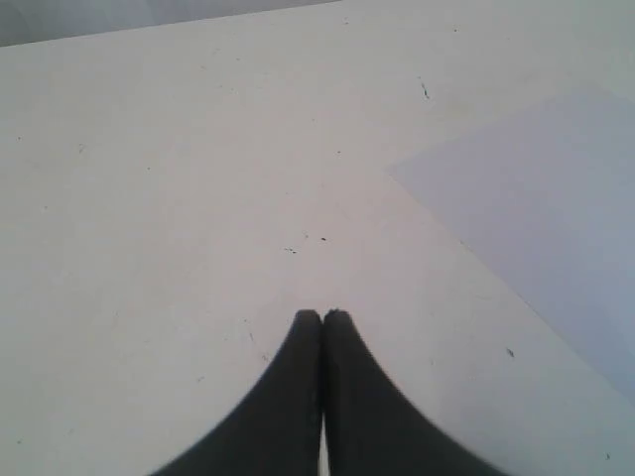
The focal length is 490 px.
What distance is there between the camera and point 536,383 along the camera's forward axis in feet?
0.782

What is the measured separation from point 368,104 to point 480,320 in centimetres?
24.7

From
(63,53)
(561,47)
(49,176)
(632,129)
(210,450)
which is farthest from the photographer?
(63,53)

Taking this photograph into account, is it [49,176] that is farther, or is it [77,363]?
[49,176]

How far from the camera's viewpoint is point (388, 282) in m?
0.296

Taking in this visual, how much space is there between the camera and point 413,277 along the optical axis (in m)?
0.296

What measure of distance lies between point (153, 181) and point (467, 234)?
0.250 meters

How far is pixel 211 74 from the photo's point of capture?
0.534m

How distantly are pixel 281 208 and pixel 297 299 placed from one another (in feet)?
0.285

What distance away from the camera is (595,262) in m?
0.290

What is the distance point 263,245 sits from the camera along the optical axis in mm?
332

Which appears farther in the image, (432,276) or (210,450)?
(432,276)

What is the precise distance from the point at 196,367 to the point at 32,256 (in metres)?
0.170

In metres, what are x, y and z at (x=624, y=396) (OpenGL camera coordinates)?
(0.143, -0.084, -0.229)

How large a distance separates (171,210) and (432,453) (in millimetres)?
335

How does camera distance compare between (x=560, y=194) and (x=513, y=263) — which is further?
(x=560, y=194)

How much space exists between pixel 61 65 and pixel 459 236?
1.735ft

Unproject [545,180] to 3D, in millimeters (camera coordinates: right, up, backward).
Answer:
(162, 25, -347)

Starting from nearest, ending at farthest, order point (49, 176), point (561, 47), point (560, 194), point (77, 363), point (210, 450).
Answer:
point (210, 450) → point (77, 363) → point (560, 194) → point (49, 176) → point (561, 47)

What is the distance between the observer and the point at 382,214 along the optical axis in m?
0.340

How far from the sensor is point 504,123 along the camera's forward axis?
40.5 centimetres

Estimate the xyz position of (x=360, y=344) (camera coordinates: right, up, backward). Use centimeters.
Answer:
(0.9, -2.5, -9.7)

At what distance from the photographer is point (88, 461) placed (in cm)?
23.6
